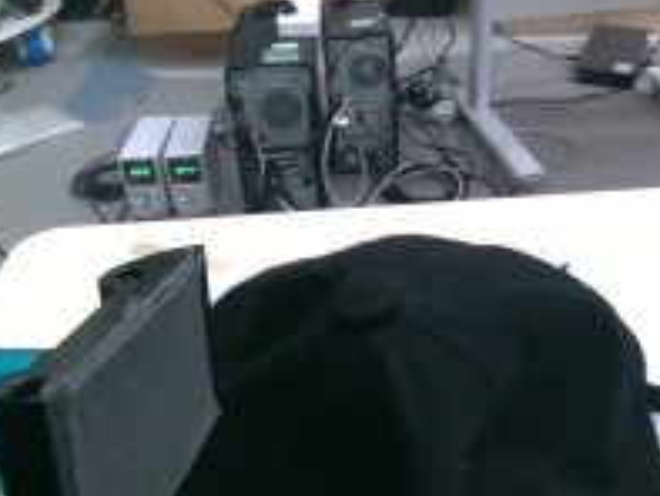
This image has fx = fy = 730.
- the spot at pixel (85, 269) camera range: 41 cm
- the spot at pixel (601, 135) ↔ the spot at pixel (92, 299) distance: 170 cm
- distance from camera to the spot at pixel (474, 400): 15 cm
- nearer the camera, the spot at pixel (601, 135) or the spot at pixel (343, 434): the spot at pixel (343, 434)
- direct distance the spot at pixel (474, 400)–the spot at pixel (343, 434): 3 cm
- the spot at pixel (437, 253) camera range: 20 cm
- the spot at pixel (611, 293) range from camera: 33 cm
- the spot at pixel (92, 299) camera range: 39 cm
